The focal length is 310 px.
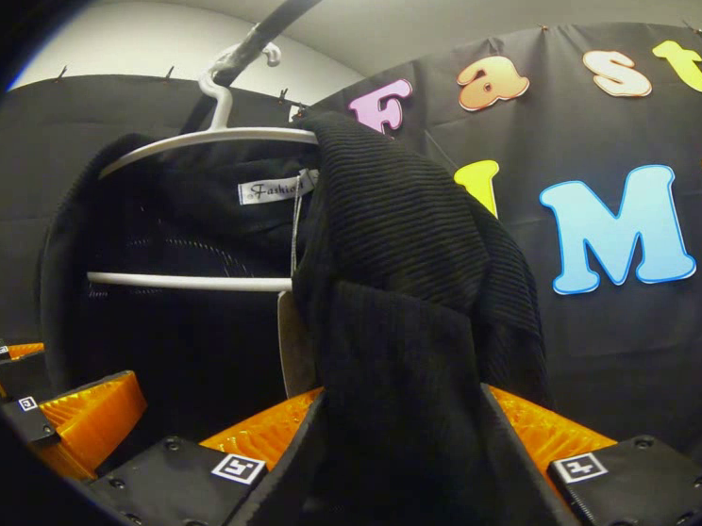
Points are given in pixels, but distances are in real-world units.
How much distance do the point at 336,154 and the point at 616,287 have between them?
656mm

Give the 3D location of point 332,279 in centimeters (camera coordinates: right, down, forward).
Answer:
(-0.8, 0.8, 12.5)

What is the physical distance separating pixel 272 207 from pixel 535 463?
18.9 cm

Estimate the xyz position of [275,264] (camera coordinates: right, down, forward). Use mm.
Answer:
(-46, 1, 180)

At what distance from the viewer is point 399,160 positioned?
14.1 cm

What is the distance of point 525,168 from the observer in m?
0.619

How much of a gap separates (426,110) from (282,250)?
90.1 cm

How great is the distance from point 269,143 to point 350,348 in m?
0.145

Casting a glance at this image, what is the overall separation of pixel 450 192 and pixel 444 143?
0.765 meters

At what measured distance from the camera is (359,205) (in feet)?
0.415

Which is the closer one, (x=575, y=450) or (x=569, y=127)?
(x=575, y=450)

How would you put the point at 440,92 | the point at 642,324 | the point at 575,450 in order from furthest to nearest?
the point at 440,92 → the point at 642,324 → the point at 575,450

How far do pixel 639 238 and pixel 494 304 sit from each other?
61.4 cm

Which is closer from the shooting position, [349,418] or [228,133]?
[349,418]

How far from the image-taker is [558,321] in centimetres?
53.7

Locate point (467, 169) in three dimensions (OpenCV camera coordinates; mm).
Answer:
(303, -289, 730)

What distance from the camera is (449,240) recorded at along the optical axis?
12.7 centimetres

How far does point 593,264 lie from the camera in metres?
0.494

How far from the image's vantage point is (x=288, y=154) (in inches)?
6.88

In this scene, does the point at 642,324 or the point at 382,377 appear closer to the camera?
the point at 382,377

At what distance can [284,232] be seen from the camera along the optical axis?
0.575 feet

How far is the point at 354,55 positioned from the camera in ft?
7.031

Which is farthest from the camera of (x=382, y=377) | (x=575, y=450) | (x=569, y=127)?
(x=569, y=127)
